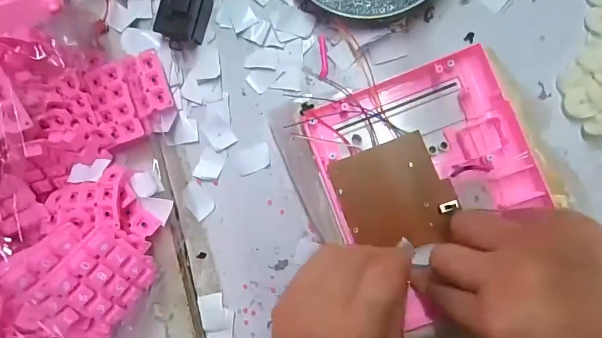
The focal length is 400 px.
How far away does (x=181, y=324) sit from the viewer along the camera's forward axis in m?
0.312

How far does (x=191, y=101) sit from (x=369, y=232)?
7.23 inches

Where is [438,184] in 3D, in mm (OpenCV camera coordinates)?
(93, 11, 272)

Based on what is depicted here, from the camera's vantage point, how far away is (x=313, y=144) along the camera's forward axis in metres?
0.284

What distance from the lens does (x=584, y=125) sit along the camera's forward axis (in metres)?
0.297

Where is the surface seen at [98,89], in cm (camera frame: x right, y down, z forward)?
(-15.4, -6.1, 30.8)

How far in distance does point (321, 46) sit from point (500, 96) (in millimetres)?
142

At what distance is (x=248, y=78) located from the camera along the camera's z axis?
33.6 centimetres

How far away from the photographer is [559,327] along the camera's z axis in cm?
18.2

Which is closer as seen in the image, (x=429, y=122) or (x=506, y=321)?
(x=506, y=321)

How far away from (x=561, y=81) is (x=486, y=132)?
88 millimetres

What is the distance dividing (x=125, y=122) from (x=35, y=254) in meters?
0.109

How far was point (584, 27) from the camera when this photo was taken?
1.000 feet

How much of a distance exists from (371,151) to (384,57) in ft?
0.302

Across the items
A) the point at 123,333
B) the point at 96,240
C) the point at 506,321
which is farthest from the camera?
the point at 123,333

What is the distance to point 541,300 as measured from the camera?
186mm

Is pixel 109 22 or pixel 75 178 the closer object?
pixel 75 178

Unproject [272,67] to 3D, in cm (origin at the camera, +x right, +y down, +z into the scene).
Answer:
(-2.4, -8.4, 33.4)

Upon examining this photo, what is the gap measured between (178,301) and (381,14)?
0.899 ft

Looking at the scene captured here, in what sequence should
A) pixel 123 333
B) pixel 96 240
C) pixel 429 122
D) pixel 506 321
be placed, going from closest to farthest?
pixel 506 321, pixel 96 240, pixel 429 122, pixel 123 333

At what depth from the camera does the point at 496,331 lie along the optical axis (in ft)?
0.628

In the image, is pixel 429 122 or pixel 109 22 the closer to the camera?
pixel 429 122

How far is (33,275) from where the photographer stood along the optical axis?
247 millimetres
